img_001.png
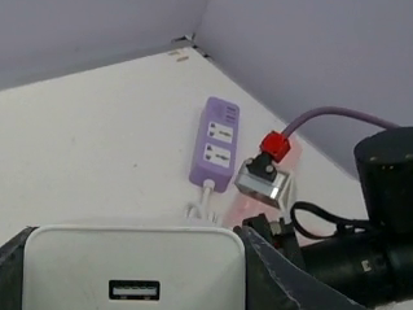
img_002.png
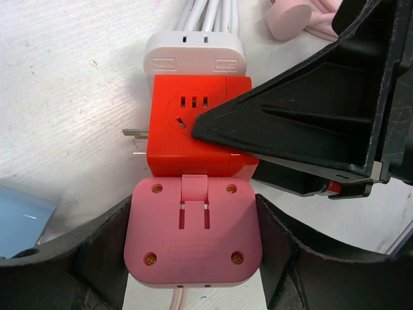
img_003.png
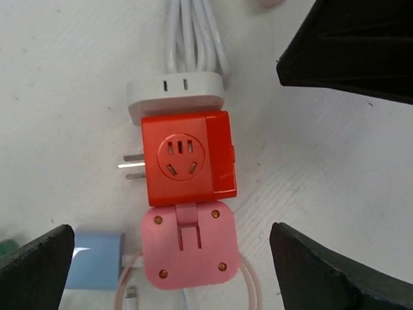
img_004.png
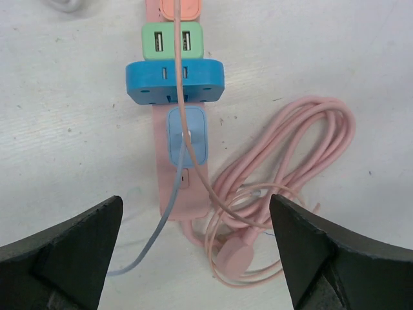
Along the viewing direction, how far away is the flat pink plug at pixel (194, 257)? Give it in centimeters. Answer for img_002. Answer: The depth is 11.5 cm.
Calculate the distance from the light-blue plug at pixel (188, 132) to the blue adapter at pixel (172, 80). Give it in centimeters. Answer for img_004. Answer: My estimate is 3.5 cm.
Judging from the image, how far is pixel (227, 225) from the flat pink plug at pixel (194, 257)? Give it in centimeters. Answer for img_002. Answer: Best guess: 2.2 cm.
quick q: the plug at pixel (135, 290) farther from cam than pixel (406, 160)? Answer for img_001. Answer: No
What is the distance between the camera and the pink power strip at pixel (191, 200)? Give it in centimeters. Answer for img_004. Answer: About 22.2 cm.
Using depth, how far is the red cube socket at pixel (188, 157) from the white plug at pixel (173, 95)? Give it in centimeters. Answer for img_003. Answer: Approximately 4.1 cm.
